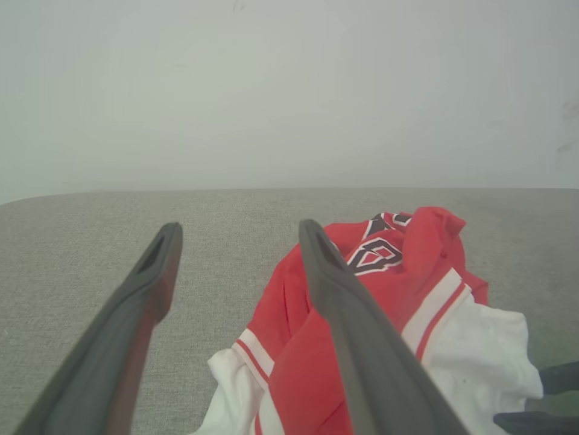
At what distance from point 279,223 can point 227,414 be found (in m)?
0.22

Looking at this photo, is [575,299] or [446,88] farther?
[446,88]

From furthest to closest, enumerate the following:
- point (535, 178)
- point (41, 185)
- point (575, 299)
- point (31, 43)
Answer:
point (535, 178), point (41, 185), point (31, 43), point (575, 299)

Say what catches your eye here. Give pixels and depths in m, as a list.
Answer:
- garment (401,284): 0.180 m

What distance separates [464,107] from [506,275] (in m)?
0.45

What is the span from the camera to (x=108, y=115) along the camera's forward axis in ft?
1.72

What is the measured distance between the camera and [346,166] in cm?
66.3

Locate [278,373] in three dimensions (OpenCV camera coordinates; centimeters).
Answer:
(-0.6, 8.6, 16.4)

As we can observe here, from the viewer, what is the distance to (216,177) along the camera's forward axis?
626 millimetres

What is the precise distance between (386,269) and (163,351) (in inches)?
6.68

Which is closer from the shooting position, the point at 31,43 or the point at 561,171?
the point at 31,43

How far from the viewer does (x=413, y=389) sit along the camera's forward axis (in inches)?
2.25

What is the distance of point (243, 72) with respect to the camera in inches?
20.78

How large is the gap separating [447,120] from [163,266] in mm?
705

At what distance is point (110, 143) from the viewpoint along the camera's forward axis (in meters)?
0.55

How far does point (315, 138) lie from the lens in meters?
0.62

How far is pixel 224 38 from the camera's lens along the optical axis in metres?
0.49

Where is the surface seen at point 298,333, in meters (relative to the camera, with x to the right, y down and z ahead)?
(0.005, 0.068, 0.178)
